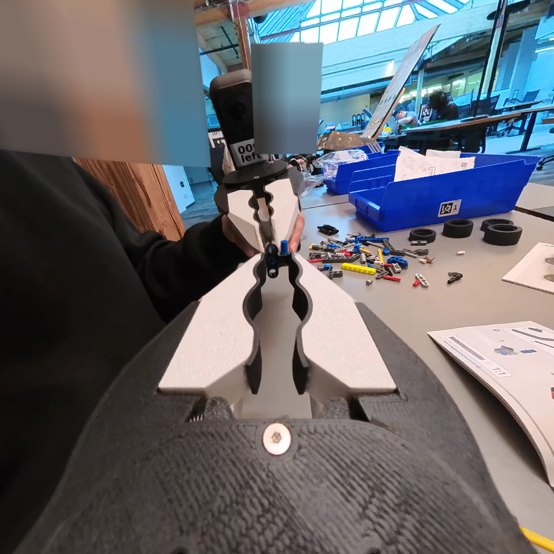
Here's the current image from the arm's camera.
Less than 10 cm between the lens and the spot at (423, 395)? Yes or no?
Yes
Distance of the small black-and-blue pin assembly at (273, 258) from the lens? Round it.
15 cm
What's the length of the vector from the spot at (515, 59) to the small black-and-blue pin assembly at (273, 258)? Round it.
727 cm
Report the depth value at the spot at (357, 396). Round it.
6 cm
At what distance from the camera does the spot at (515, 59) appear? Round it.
430 cm
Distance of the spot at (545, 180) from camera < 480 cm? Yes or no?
Yes
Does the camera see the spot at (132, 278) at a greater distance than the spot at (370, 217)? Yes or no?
No
